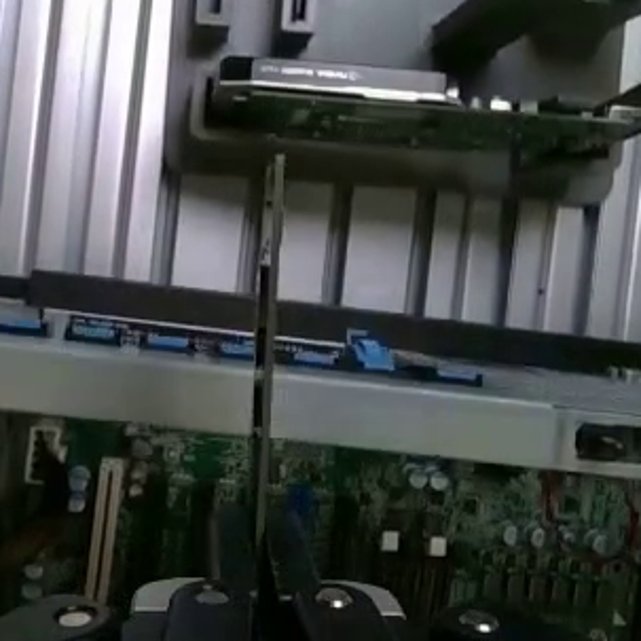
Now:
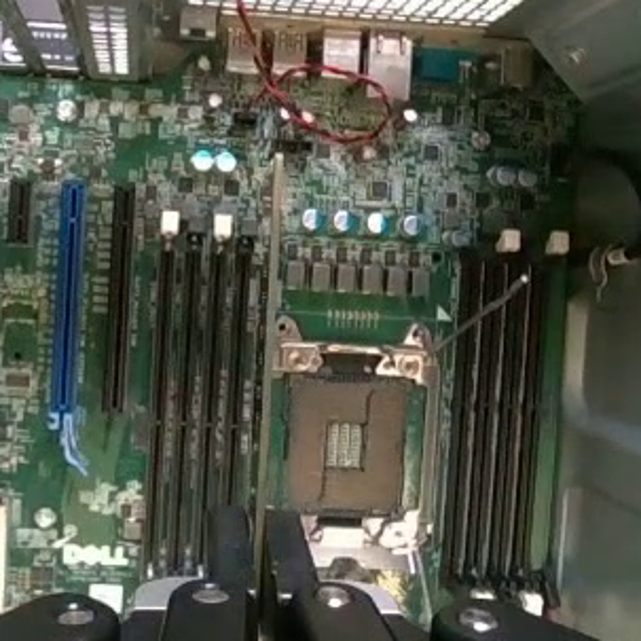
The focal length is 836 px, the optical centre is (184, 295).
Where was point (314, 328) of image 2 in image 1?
hidden
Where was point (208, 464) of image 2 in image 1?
out of view
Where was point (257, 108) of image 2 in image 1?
hidden
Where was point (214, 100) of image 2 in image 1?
hidden
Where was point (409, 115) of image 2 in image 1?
hidden
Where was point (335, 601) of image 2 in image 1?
on the gripper
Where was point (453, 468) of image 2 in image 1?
out of view
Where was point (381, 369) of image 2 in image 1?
out of view
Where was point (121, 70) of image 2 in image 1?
hidden
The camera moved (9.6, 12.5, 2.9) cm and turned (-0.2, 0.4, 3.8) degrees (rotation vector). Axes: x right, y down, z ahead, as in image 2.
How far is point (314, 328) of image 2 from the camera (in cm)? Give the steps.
In image 1: hidden, so can't triangulate
Depth ~ 34.5 cm
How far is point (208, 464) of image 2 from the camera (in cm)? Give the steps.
In image 1: out of view, so can't triangulate
Depth ~ 34.1 cm
